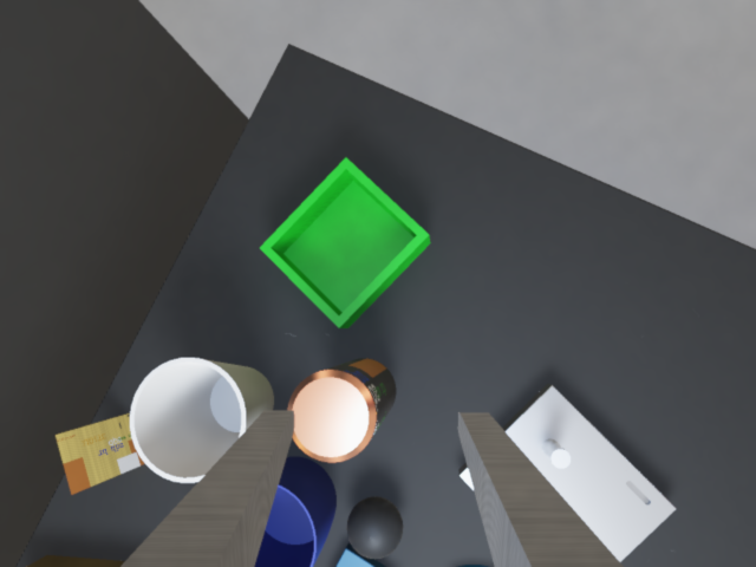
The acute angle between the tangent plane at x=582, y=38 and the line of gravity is 90°.
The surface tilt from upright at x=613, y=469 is 90°.
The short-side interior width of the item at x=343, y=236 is 8 centimetres.
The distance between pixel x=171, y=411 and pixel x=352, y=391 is 17 centimetres.
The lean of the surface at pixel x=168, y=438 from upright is 8°.
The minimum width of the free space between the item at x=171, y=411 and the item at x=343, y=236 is 7 centimetres.
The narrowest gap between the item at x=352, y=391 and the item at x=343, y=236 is 3 centimetres.
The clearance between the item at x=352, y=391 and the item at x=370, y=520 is 5 centimetres.
